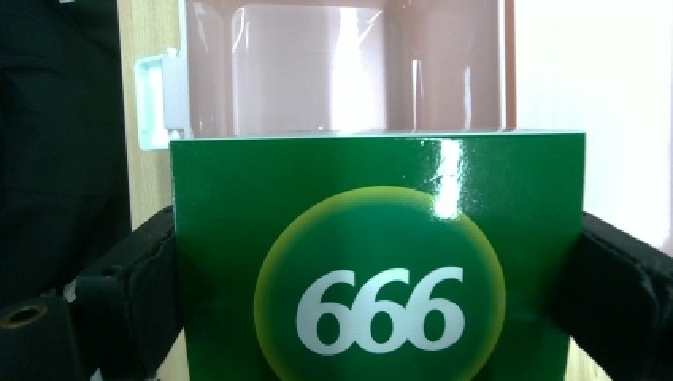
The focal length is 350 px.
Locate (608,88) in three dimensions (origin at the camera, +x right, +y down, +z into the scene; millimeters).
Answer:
(228, -85, 286)

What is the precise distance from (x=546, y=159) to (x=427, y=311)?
0.132 ft

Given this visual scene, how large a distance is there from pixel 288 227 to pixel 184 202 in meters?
0.022

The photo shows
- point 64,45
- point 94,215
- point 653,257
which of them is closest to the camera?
point 653,257

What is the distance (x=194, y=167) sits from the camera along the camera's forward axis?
0.226 ft

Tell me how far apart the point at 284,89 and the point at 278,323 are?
0.781ft

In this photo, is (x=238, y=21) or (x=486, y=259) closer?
(x=486, y=259)

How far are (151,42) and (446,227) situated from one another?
0.928 ft

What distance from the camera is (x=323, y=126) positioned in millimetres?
287

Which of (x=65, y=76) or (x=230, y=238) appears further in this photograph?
(x=65, y=76)

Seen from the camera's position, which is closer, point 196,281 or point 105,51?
point 196,281

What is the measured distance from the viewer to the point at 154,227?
0.246ft

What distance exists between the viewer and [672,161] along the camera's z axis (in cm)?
28.5

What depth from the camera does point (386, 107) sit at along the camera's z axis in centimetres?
29.4

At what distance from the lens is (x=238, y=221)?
0.070 m

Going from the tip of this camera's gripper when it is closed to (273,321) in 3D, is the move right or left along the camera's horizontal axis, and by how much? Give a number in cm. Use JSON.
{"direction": "left", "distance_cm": 2.2}

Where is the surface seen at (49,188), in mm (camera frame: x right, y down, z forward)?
(-218, -2, 261)

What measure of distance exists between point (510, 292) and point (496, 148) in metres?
0.032

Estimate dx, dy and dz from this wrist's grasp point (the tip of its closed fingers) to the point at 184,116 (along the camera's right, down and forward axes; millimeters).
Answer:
(-75, -39, 39)

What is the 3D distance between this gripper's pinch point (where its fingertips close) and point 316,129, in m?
0.184

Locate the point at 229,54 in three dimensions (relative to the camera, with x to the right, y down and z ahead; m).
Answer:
(-0.085, -0.108, 0.274)

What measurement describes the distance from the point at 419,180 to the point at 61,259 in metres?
0.327

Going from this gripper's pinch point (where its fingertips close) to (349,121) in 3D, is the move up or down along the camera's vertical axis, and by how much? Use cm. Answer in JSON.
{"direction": "up", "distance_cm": 6.4}

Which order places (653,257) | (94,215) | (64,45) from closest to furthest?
(653,257), (64,45), (94,215)

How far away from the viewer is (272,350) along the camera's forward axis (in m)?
0.074

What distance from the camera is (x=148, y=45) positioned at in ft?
0.869

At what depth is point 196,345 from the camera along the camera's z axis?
7.5 cm
